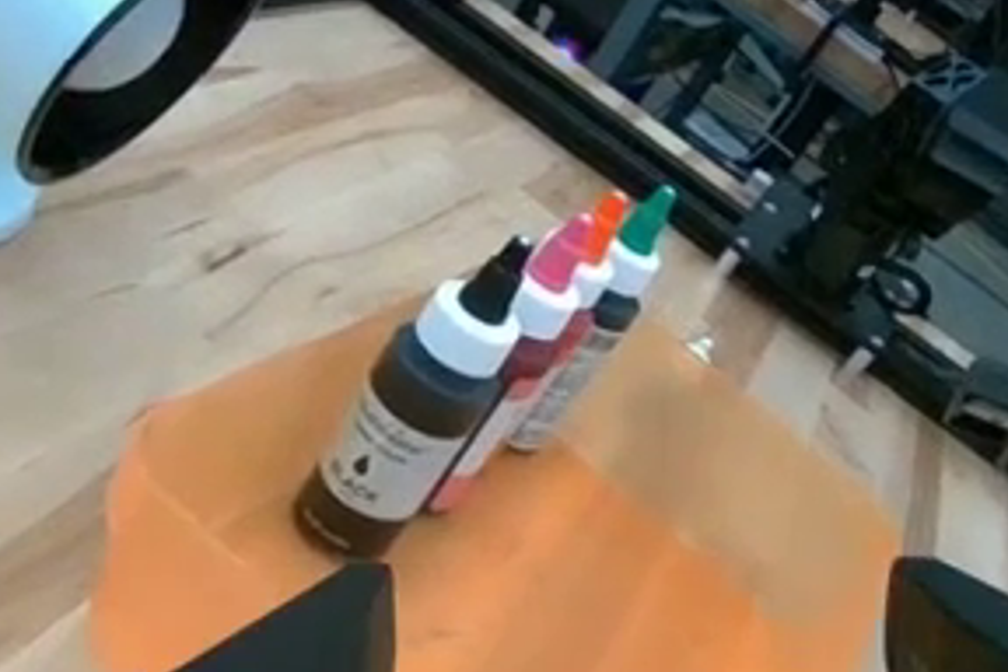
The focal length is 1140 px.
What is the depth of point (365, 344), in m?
0.37
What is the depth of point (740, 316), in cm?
72.7
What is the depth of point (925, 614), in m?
0.10
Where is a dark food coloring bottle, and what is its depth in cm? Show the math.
Position in the image: (435, 379)
Edges: (380, 363), (473, 426)
Size in pixels = √((473 - 380)² + (426 - 363)²) = 112 px
Physical size ≈ 3.3 cm
Depth = focal length · physical size / size in pixels = 1140 · 3.3 / 112 = 33.6 cm
